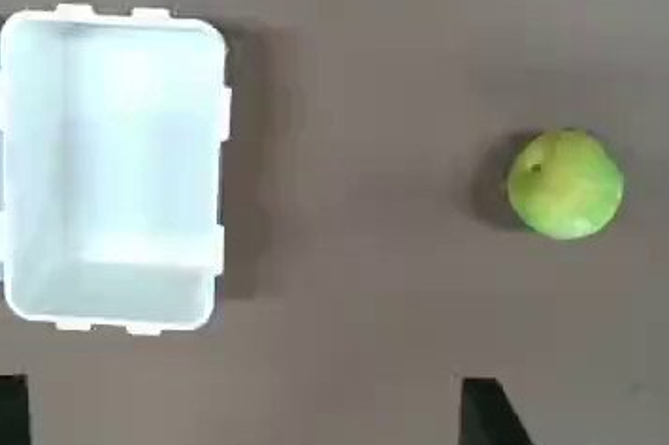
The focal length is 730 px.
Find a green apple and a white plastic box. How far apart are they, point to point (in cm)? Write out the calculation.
Green apple: at (562, 183), depth: about 54.7 cm
White plastic box: at (48, 164), depth: about 56.7 cm
Offset in the image plane: about 39.2 cm
Depth offset = 56.7 - 54.7 = 2.0 cm
Total distance = sqrt(offset in the image plane^2 + depth offset^2) = sqrt(39.2^2 + 2.0^2) = 39.3 cm
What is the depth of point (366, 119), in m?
0.595
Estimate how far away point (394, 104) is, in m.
0.592
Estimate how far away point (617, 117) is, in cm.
59.2
